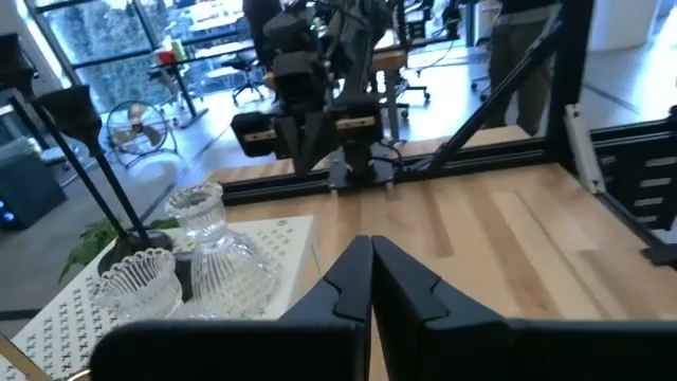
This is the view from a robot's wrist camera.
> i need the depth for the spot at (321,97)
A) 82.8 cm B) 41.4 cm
B) 41.4 cm
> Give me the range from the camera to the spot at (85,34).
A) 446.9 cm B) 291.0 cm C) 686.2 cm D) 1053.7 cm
A) 446.9 cm
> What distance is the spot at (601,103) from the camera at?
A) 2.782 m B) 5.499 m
A) 2.782 m
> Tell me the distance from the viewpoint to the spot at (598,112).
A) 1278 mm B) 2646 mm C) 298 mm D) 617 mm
B) 2646 mm
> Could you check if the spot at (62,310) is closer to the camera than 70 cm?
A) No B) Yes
B) Yes
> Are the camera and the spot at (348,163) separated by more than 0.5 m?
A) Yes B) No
A) Yes
